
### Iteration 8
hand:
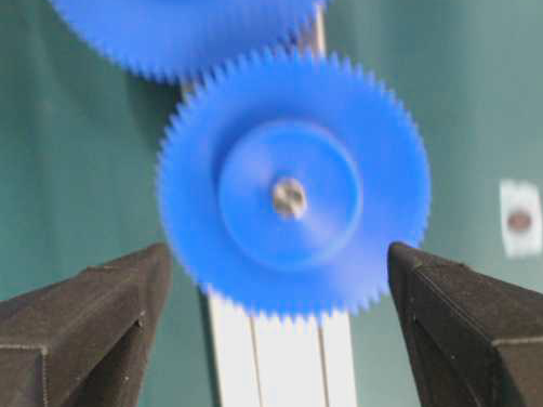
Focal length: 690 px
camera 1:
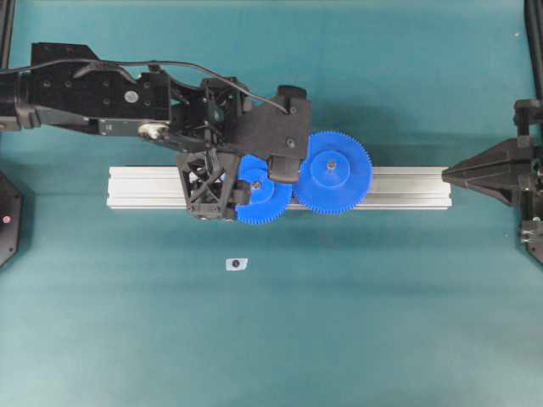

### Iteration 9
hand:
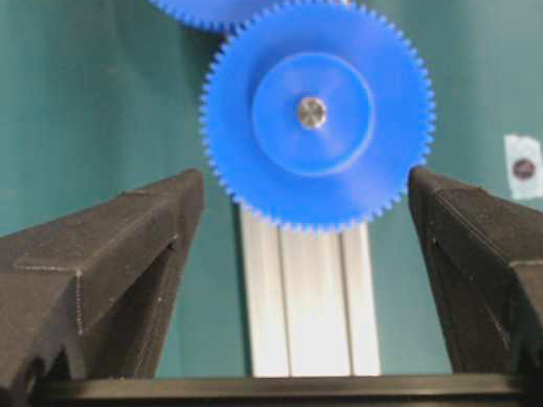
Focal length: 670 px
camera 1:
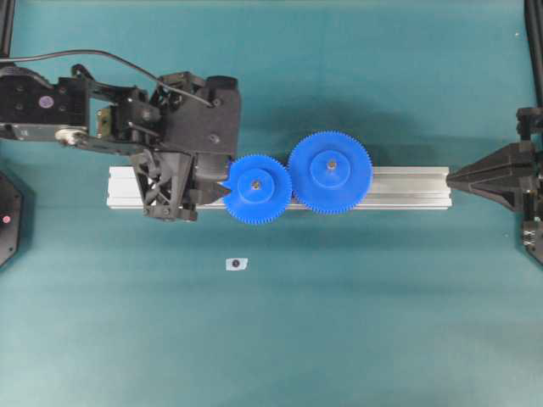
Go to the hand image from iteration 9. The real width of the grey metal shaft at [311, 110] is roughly 12 mm.
